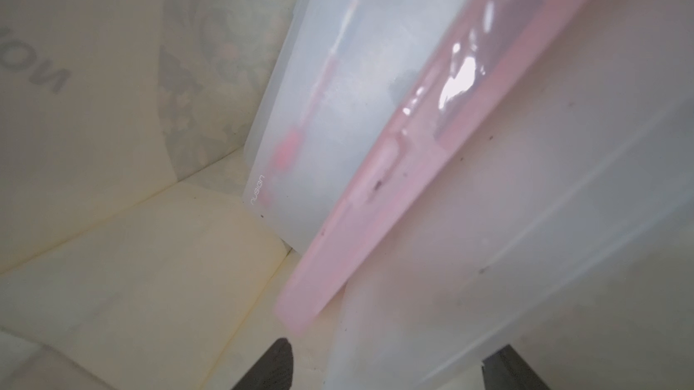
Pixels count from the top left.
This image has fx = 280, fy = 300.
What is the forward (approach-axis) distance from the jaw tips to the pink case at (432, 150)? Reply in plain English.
9 mm in the pointing direction.

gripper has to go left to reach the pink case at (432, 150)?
No.

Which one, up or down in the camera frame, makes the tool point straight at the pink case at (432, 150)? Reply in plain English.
Up, in its own frame.

